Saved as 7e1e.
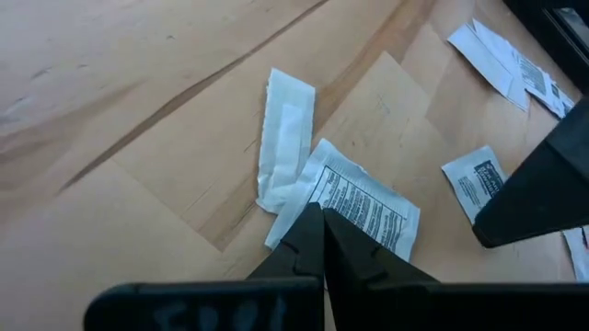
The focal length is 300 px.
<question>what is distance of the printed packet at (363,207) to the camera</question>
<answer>Looks like 11.7 centimetres.</answer>
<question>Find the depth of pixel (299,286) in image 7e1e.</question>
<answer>Roughly 3.6 centimetres from the viewpoint.</answer>
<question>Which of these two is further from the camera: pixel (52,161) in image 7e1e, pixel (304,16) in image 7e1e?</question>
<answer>The farther one is pixel (304,16) in image 7e1e.</answer>
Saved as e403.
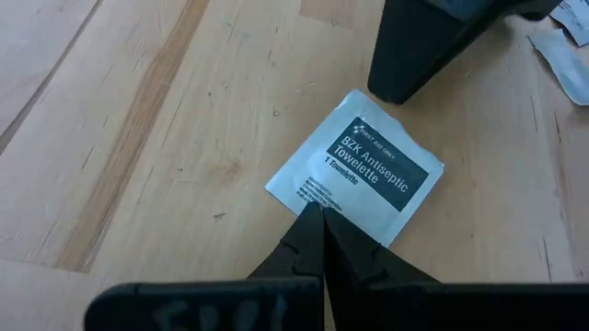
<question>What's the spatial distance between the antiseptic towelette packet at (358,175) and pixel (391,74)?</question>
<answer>I'd say 4.2 centimetres.</answer>
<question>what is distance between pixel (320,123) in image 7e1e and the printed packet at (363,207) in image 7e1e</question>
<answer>Estimated: 3.7 centimetres.</answer>
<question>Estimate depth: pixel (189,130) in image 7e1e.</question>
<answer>The depth is 9.1 centimetres.</answer>
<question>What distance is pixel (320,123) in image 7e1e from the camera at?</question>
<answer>Estimated at 11.9 centimetres.</answer>
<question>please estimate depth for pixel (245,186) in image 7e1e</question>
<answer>Pixel (245,186) in image 7e1e sits about 9.4 centimetres away.</answer>
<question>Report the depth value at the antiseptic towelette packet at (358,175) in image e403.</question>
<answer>Estimated at 11.2 centimetres.</answer>
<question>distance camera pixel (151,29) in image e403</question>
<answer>I'd say 12.6 centimetres.</answer>
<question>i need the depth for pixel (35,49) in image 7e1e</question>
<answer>7.8 centimetres.</answer>
